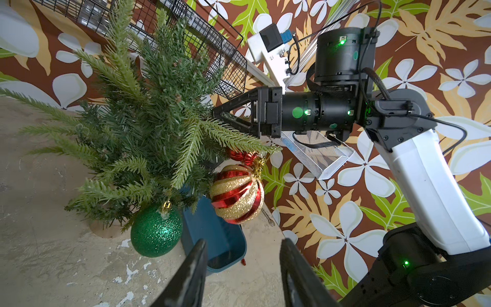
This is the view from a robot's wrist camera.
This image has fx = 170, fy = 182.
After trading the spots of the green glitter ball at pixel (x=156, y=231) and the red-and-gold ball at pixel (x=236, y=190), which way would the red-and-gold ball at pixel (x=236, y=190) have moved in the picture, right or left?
Left.

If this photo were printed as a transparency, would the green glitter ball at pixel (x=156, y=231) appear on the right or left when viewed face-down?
Right.

